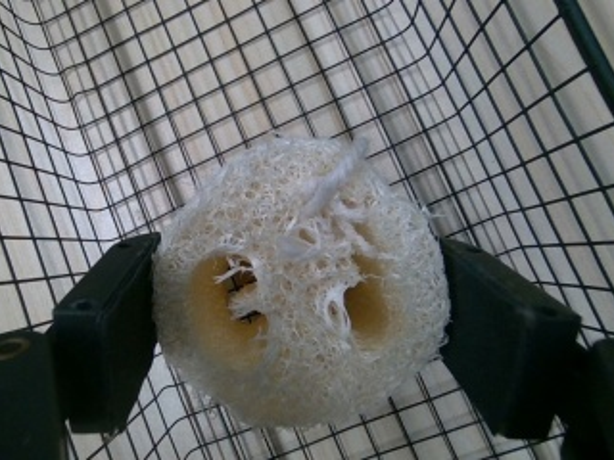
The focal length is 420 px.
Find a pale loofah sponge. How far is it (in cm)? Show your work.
Pixel: (300, 311)
Opposite edges: (195, 386), (399, 197)
Size in pixels = sqrt((399 - 195)**2 + (386 - 197)**2) = 278 px
Real size ~ 5.0 cm
Distance = focal length * real size / size in pixels = 420 * 5.0 / 278 = 7.6 cm
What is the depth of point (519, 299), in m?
0.07
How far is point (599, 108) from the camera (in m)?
0.15
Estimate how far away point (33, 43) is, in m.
0.19
